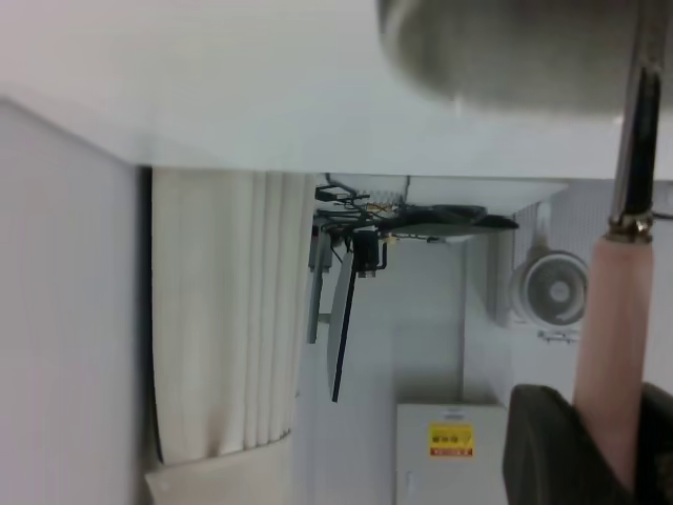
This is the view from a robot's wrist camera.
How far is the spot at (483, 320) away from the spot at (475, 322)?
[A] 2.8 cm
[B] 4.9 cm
A
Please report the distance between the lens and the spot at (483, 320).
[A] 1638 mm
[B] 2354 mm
B
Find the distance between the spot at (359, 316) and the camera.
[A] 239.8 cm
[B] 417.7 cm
A
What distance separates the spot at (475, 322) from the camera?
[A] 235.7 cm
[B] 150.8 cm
A
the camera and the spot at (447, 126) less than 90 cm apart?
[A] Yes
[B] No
A
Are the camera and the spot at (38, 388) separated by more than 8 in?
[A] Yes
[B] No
A
